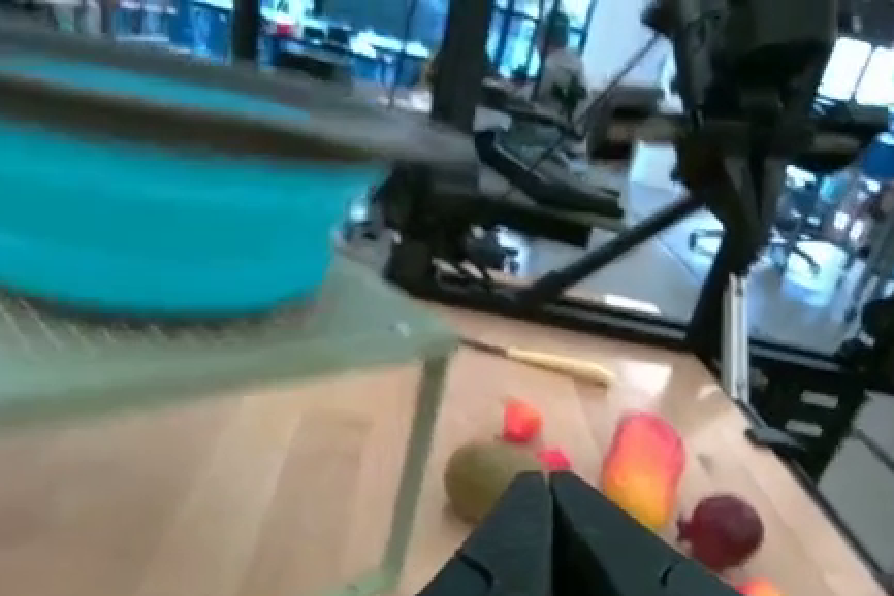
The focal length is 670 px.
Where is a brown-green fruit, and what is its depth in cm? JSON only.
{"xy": [486, 462], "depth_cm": 42.0}
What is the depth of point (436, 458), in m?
0.489
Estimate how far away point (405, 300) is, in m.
0.318
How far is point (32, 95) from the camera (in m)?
0.165
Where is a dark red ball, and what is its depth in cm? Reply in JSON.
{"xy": [719, 535], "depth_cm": 42.6}
